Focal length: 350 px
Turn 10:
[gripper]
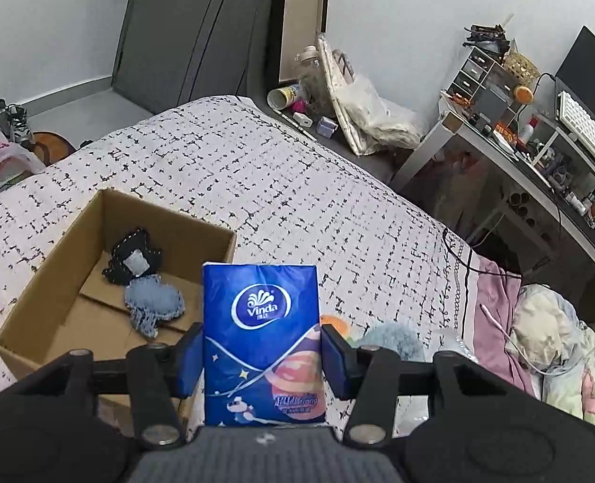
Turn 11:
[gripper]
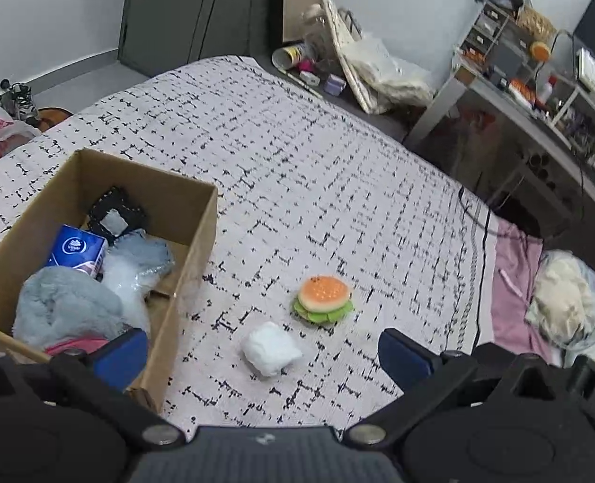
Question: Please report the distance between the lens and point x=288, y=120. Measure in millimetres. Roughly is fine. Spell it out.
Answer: six hundred fourteen millimetres

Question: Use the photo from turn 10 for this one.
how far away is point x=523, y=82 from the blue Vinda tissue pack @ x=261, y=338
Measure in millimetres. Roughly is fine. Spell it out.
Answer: one thousand sixty-six millimetres

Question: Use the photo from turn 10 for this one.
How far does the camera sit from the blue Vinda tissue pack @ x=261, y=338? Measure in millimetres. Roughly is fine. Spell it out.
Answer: one hundred thirty-two millimetres

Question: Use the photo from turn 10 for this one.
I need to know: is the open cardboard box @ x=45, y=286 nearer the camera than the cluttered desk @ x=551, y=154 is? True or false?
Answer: true

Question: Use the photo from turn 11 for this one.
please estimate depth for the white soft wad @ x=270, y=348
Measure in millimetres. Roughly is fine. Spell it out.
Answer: two hundred eighty-six millimetres

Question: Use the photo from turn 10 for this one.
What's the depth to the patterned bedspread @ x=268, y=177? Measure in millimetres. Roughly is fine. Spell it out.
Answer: six hundred six millimetres

